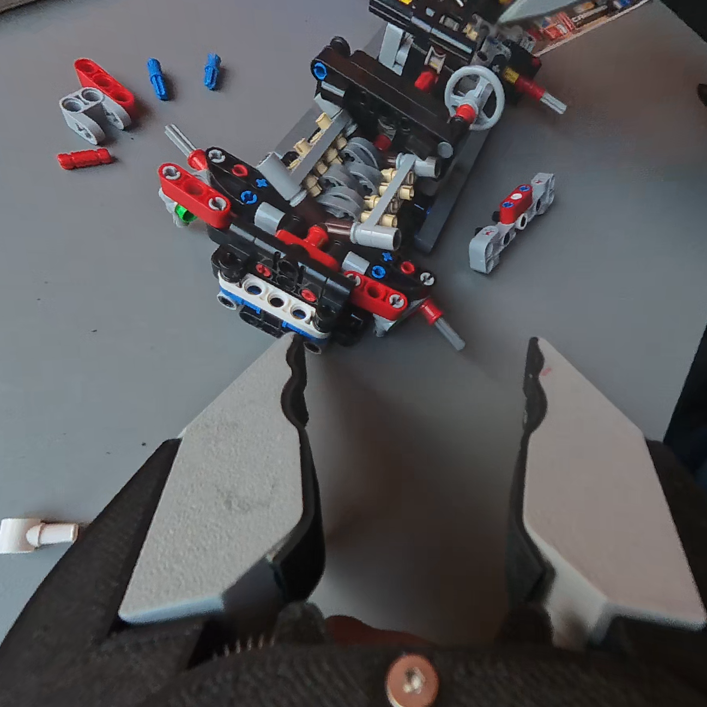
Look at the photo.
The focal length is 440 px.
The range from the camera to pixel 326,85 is 15.2 centimetres.
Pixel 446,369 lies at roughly 17.4 centimetres from the camera.
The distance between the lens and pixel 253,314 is 15.6 centimetres.
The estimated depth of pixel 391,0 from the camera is 15.8 centimetres.
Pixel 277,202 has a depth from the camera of 15.4 centimetres.
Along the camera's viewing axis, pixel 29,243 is 16.1 centimetres out.
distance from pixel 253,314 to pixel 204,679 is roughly 11.7 centimetres
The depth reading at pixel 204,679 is 5.1 centimetres.
